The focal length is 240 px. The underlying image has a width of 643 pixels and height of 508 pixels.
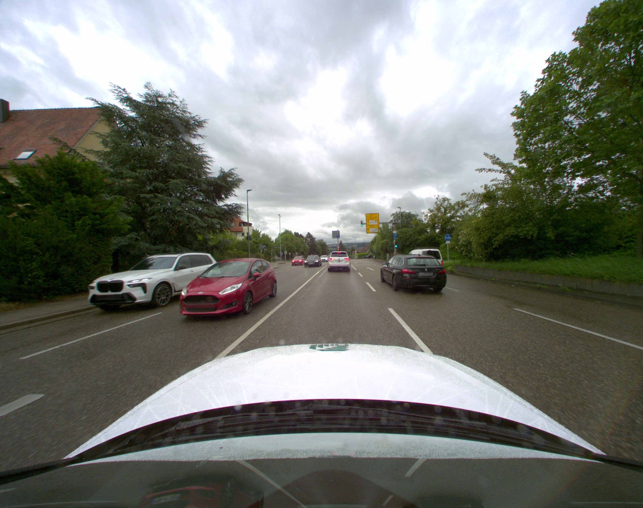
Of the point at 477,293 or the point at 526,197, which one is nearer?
the point at 477,293

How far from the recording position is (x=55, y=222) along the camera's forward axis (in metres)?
8.64

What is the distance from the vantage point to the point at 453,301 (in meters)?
7.61

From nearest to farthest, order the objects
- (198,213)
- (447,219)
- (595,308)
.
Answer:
(595,308), (198,213), (447,219)

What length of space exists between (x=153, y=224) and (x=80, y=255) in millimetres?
12289

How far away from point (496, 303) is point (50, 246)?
48.5ft

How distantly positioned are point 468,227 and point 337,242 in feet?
161

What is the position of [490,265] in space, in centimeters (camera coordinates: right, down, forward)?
(955, 76, 1402)

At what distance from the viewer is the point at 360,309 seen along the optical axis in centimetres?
650

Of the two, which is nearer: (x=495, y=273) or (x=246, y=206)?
(x=495, y=273)

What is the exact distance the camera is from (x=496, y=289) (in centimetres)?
988

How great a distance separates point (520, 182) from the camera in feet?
39.9

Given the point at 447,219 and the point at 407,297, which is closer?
the point at 407,297

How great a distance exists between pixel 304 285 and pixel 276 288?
2.85m

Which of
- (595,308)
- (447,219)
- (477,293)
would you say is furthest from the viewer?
(447,219)

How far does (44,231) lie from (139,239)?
32.1 feet

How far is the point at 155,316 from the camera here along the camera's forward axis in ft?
25.0

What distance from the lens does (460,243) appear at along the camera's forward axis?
17962 mm

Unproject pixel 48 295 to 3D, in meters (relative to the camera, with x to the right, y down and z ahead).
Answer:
(-9.96, 1.51, 8.65)

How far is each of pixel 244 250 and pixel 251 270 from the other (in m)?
25.3

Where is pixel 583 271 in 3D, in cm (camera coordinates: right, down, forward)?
(928, 66, 866)

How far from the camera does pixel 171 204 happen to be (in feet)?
53.9

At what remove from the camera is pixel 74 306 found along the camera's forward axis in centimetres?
823
